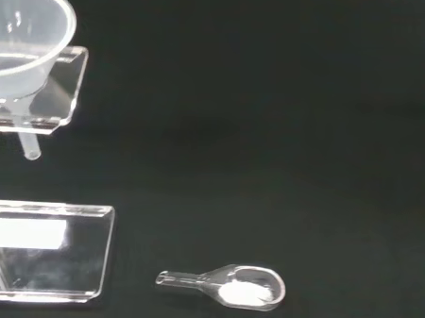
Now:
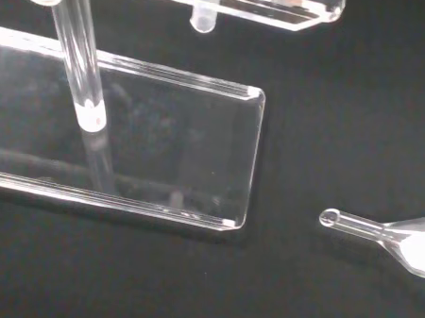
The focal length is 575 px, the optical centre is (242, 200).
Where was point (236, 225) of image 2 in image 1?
[94, 294]
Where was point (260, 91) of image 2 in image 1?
[111, 207]
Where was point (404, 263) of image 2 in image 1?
[219, 300]
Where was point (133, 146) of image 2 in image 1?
[18, 256]
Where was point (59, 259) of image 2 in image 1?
out of view
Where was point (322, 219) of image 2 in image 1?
[157, 280]
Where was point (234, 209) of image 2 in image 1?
[93, 284]
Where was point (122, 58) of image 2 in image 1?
[8, 202]
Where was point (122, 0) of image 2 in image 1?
[10, 169]
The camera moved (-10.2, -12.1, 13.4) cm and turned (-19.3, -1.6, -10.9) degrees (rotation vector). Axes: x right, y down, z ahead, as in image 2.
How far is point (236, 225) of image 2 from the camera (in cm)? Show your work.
Same point in image 1: (94, 294)
Lens distortion: small
Corrected for the turn = (94, 294) rotated by (19.3, 1.6, 10.9) degrees = (113, 71)
Parallax in y = 71 - 225 = -154 px
Pixels from centre = 71 - 200 = -129 px
Depth = (focal length × move down - pixels from centre × move ahead) / parallax = (575 × (-12.1) - (-129) × 13.4) / (-154) = (-6957.5 - (-1728.6)) / (-154) = -5228.9 / (-154) = 34.0 cm
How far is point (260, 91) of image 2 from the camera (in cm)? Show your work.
Same point in image 1: (111, 207)
Lens distortion: small
Corrected for the turn = (111, 207) rotated by (19.3, 1.6, 10.9) degrees = (141, -17)
Parallax in x = 141 - 260 = -119 px
Pixels from centre = 141 - 242 = -101 px
Depth = (focal length × move right - pixels from centre × move ahead) / parallax = (575 × (-10.2) - (-101) × 13.4) / (-119) = (-5865 - (-1353.4)) / (-119) = -4511.6 / (-119) = 37.9 cm
